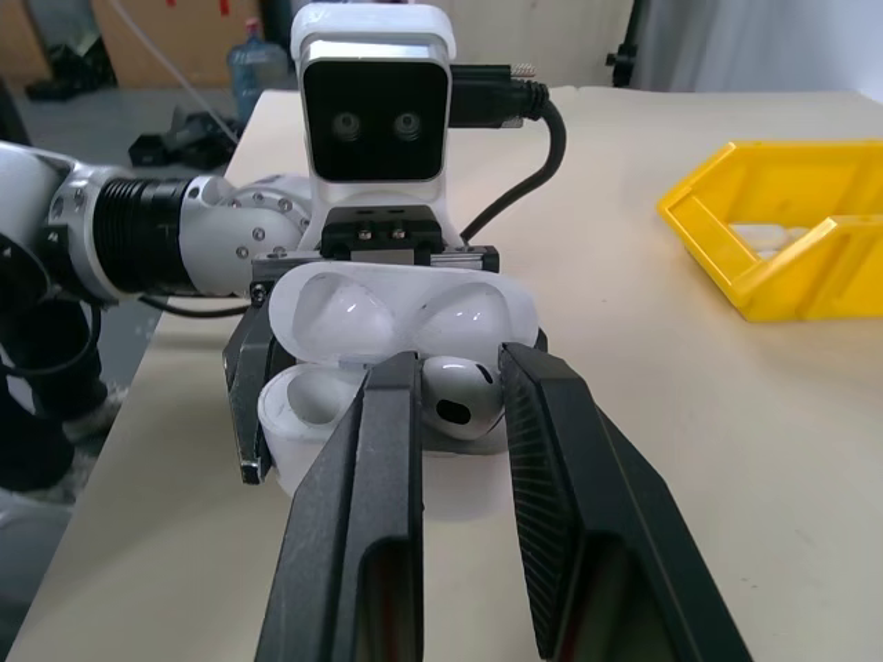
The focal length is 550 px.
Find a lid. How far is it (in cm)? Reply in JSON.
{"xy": [338, 313], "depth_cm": 10.9}
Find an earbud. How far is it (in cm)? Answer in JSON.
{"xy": [461, 389], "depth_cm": 9.6}
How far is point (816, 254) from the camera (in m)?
0.29
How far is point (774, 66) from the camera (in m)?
0.88
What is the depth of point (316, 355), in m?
0.11
